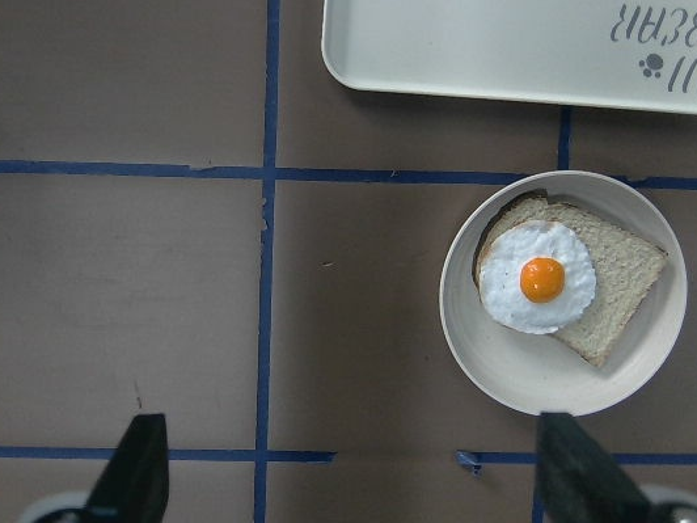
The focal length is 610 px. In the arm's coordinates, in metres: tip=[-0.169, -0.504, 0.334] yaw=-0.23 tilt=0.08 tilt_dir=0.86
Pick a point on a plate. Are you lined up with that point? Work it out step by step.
Plate: pixel (529, 372)
Spot straight below the gripper: (303, 262)
Gap right in the picture ≈ 0.187 m
Gap up in the picture ≈ -0.099 m
Picture right, in the arm's axes = (cos(yaw), sin(yaw)) = (cos(-0.23), sin(-0.23)) = (0.974, -0.228)
Picture up, in the arm's axes = (-sin(yaw), cos(yaw)) = (0.228, 0.974)
Move = gap right · picture right + gap up · picture up = 0.187 · (0.974, -0.228) + (-0.099) · (0.228, 0.974) = (0.160, -0.139) m
Target = tip + move = (-0.169, -0.504) + (0.160, -0.139) = (-0.009, -0.643) m
Distance to move = √(0.160² + (-0.139)²) = 0.212 m
Lined up (within 0.02 m)? 0.212 ≥ 0.02, so no
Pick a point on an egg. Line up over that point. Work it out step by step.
Egg: pixel (536, 268)
Spot straight below the gripper: (303, 262)
Gap right in the picture ≈ 0.180 m
Gap up in the picture ≈ -0.006 m
Picture right, in the arm's axes = (cos(yaw), sin(yaw)) = (cos(-0.23), sin(-0.23)) = (0.974, -0.228)
Picture up, in the arm's axes = (-sin(yaw), cos(yaw)) = (0.228, 0.974)
Move = gap right · picture right + gap up · picture up = 0.180 · (0.974, -0.228) + (-0.006) · (0.228, 0.974) = (0.174, -0.047) m
Target = tip + move = (-0.169, -0.504) + (0.174, -0.047) = (0.005, -0.551) m
Distance to move = √(0.174² + (-0.047)²) = 0.180 m
Lined up to begin with (within 0.02 m)? 0.180 ≥ 0.02, so no
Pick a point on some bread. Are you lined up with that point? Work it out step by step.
Bread: pixel (629, 264)
Spot straight below the gripper: (303, 262)
Gap right in the picture ≈ 0.259 m
Gap up in the picture ≈ -0.006 m
Picture right, in the arm's axes = (cos(yaw), sin(yaw)) = (cos(-0.23), sin(-0.23)) = (0.974, -0.228)
Picture up, in the arm's axes = (-sin(yaw), cos(yaw)) = (0.228, 0.974)
Move = gap right · picture right + gap up · picture up = 0.259 · (0.974, -0.228) + (-0.006) · (0.228, 0.974) = (0.251, -0.065) m
Target = tip + move = (-0.169, -0.504) + (0.251, -0.065) = (0.082, -0.569) m
Distance to move = √(0.251² + (-0.065)²) = 0.259 m
Lined up (within 0.02 m)? 0.259 ≥ 0.02, so no
